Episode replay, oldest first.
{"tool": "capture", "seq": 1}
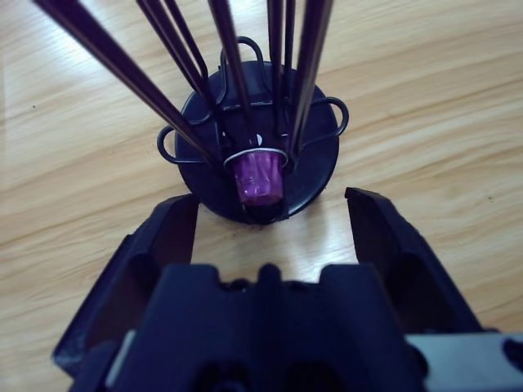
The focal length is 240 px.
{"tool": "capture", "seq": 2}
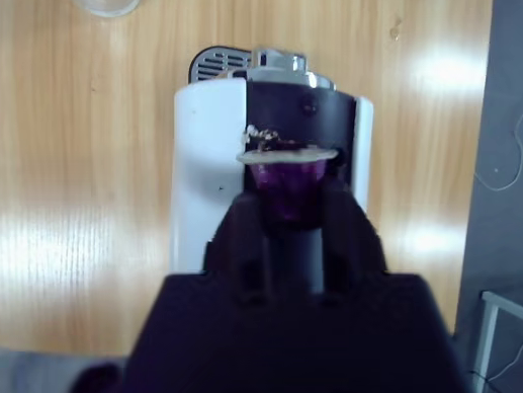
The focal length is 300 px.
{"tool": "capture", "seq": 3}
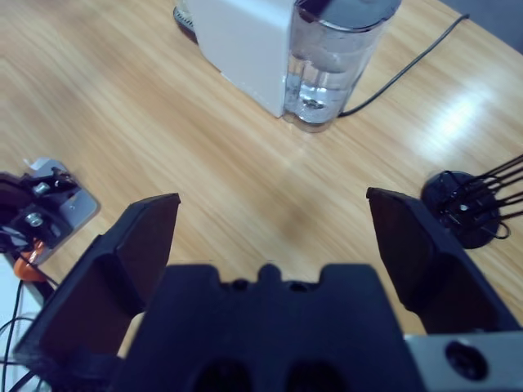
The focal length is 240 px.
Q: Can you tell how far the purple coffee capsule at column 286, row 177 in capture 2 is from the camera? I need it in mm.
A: From where the picture was taken, the purple coffee capsule at column 286, row 177 in capture 2 is about 110 millimetres away.
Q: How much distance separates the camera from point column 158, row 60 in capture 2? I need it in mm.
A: The depth of point column 158, row 60 in capture 2 is 304 millimetres.
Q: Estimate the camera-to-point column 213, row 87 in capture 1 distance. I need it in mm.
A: Point column 213, row 87 in capture 1 is at a depth of 166 millimetres.
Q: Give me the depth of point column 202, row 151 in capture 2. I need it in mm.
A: Looking through the camera, point column 202, row 151 in capture 2 is about 125 millimetres away.
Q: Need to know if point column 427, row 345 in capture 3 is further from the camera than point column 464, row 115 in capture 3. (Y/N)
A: N
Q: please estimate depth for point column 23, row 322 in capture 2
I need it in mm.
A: Point column 23, row 322 in capture 2 is at a depth of 303 millimetres.
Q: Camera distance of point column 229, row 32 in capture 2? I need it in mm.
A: The z-distance from the camera to point column 229, row 32 in capture 2 is 317 millimetres.
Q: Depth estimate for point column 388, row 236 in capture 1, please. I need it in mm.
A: In camera coordinates, point column 388, row 236 in capture 1 has a depth of 83 millimetres.
